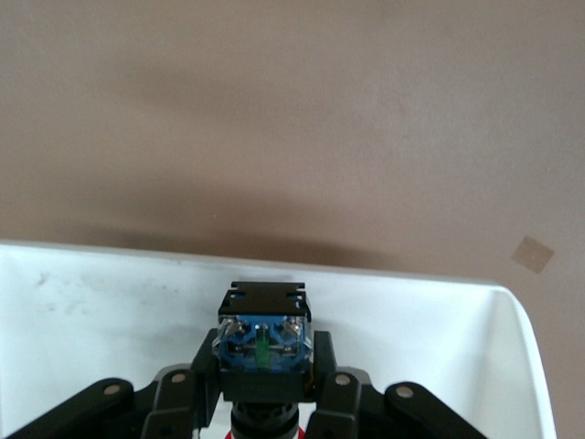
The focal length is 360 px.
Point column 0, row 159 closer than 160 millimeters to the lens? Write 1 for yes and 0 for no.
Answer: 0
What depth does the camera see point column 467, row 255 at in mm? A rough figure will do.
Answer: 306 millimeters or so.
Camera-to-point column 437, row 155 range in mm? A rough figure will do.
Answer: 293 millimeters or so.
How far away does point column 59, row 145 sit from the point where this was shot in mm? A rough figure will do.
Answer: Around 310 millimeters.
